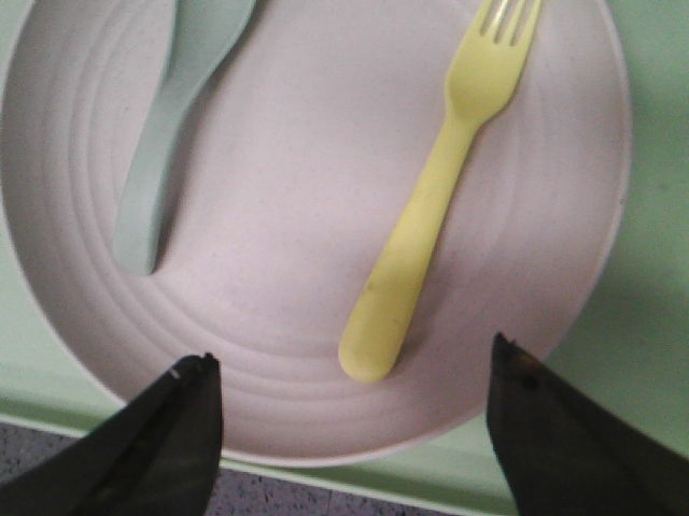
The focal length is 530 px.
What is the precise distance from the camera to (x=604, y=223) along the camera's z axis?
17.8cm

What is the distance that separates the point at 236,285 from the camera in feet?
0.71

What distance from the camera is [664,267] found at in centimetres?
20.1

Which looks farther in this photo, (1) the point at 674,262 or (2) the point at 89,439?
(1) the point at 674,262

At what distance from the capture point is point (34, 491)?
0.07 meters

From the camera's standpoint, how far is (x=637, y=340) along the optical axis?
0.660 feet

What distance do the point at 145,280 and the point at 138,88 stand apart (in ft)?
0.26

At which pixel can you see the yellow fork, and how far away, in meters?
[436,194], 0.203 meters

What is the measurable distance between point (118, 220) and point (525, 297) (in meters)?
0.16

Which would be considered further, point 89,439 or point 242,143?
point 242,143

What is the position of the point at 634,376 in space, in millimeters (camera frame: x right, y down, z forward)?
(110, 49, 201)

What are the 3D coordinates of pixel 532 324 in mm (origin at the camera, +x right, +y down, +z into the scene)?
(67, 28, 187)

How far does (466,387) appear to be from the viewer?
0.620ft

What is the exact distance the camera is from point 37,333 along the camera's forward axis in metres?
0.23

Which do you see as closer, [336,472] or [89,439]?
[89,439]

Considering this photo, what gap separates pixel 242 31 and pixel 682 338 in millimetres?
208

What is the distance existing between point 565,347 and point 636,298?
32 mm

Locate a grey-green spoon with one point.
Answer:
[178,119]

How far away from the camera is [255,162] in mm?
217
